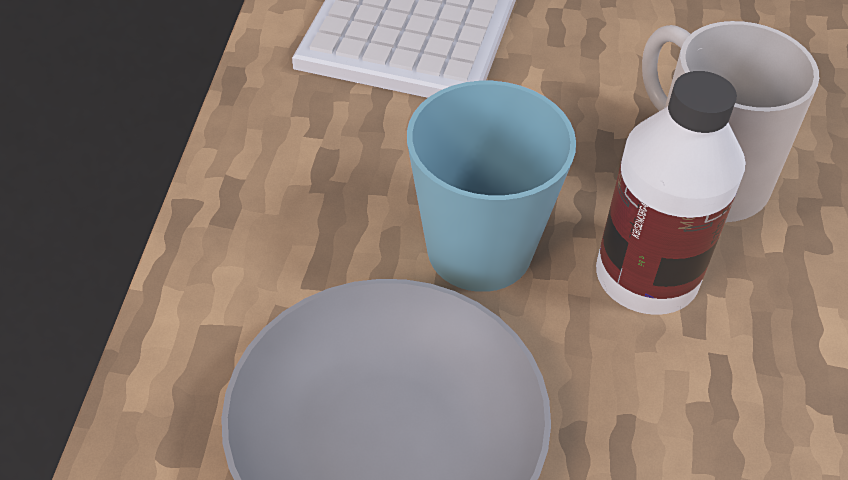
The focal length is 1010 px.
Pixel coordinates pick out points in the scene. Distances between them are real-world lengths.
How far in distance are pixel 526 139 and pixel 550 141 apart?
19 mm

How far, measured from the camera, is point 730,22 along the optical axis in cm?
59.6

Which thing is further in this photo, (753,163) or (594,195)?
(594,195)

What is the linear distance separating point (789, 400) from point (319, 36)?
1.260 feet

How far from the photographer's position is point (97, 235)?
1.541 metres

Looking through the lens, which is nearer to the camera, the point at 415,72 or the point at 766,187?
the point at 766,187

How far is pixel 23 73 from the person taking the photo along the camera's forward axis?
1.772 metres

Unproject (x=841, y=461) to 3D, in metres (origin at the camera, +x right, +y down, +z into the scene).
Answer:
(0.214, 0.113, 0.516)

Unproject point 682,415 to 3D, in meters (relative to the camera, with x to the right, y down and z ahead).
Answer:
(0.136, 0.092, 0.531)

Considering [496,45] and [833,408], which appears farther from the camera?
[496,45]

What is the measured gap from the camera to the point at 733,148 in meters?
0.500

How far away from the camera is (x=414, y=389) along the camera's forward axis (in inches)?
20.96

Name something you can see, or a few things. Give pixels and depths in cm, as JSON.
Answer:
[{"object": "cup", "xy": [487, 160], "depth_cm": 58.9}]

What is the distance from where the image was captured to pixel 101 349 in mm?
1409

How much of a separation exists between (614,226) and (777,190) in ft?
0.496

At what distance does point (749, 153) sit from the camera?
57.2 centimetres

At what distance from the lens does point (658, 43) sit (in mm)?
625

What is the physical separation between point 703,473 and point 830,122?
11.43 inches
